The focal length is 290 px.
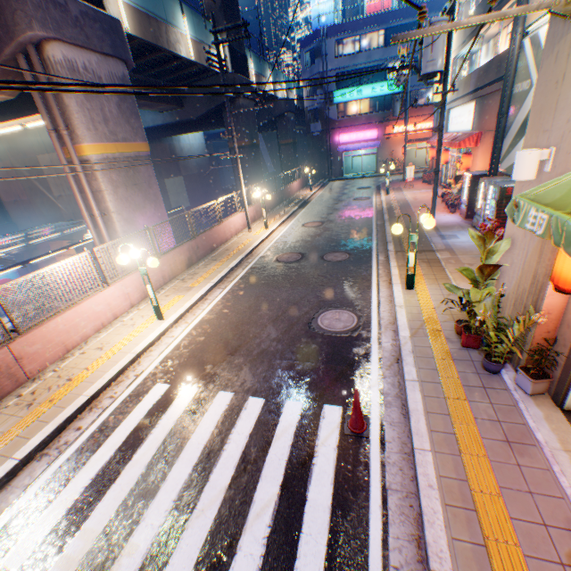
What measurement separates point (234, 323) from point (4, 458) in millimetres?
5101

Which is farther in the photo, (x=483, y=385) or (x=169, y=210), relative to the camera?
(x=169, y=210)

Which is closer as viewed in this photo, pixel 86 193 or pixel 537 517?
pixel 537 517

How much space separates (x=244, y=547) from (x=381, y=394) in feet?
10.4

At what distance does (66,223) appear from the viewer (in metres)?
22.2

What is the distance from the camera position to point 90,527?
3924 millimetres

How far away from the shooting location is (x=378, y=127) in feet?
113

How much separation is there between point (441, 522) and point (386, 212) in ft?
53.2

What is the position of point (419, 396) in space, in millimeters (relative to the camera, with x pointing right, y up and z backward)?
(2333, -1930, -4961)

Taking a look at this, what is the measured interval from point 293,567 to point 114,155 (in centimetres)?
1266

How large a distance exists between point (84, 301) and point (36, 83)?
6.34m

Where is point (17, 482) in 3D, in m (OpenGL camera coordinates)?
(-4.35, -3.19, -4.64)

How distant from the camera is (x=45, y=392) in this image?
6250 mm

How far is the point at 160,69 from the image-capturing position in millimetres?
16500

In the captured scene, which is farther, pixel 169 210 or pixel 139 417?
pixel 169 210

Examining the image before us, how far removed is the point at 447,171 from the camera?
22953 mm

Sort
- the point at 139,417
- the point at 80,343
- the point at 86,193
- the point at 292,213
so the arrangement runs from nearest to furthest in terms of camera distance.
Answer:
the point at 139,417, the point at 80,343, the point at 86,193, the point at 292,213

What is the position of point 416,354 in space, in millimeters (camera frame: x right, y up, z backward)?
(2706, -1431, -5910)

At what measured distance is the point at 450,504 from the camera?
3486 mm

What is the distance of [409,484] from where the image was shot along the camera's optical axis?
12.9ft

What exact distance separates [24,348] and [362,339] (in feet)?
25.7

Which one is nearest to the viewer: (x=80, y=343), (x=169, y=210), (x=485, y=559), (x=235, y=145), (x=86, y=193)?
(x=485, y=559)

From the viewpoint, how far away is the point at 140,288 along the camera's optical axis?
9.76 metres
